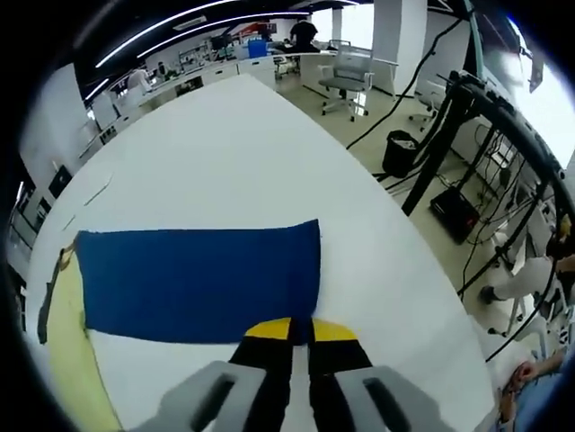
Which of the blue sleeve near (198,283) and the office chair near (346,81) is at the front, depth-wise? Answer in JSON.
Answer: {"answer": "blue sleeve"}
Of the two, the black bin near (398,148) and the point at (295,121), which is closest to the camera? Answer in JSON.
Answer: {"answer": "point at (295,121)"}
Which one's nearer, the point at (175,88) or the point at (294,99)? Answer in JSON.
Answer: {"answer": "point at (294,99)"}
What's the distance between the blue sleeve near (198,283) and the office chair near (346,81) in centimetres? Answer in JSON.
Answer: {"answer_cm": 243.8}
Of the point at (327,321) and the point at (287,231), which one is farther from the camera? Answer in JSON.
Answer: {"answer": "point at (287,231)"}
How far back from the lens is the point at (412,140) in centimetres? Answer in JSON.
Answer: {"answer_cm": 113.5}
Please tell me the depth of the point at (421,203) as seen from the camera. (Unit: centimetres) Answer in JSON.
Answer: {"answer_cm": 120.1}
